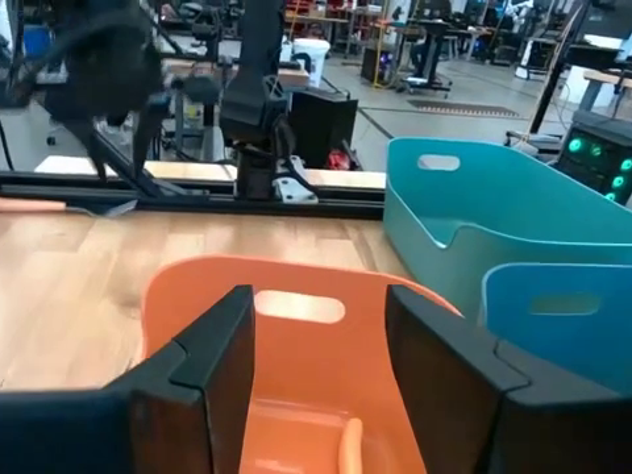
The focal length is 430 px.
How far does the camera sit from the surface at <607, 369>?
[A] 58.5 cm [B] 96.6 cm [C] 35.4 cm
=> C
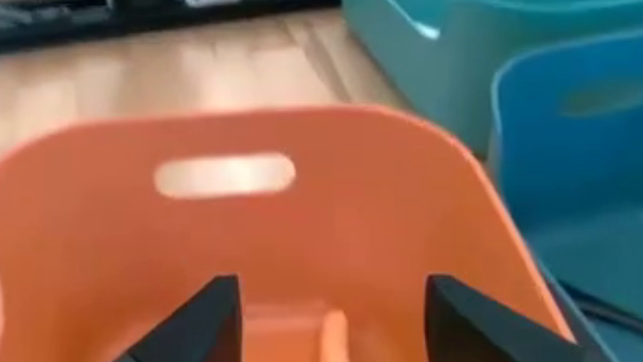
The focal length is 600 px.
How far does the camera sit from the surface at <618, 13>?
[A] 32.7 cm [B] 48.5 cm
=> A
